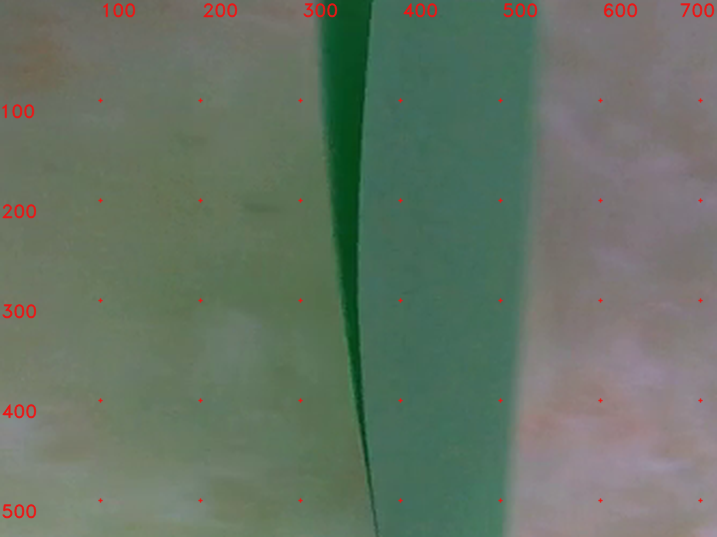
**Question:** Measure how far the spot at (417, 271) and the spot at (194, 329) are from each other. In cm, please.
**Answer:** ~4.7cm

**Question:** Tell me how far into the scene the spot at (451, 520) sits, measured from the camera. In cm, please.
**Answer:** ~17.0cm

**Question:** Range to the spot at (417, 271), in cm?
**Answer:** ~16.5cm

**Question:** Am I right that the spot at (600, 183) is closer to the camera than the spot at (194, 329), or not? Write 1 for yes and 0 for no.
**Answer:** 0

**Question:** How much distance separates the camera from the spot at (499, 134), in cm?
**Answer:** ~17.5cm

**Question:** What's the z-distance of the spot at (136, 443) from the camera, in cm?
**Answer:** ~13.6cm

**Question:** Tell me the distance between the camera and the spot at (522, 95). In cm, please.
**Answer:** ~17.8cm

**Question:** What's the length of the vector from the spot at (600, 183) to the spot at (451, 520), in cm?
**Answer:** ~8.2cm

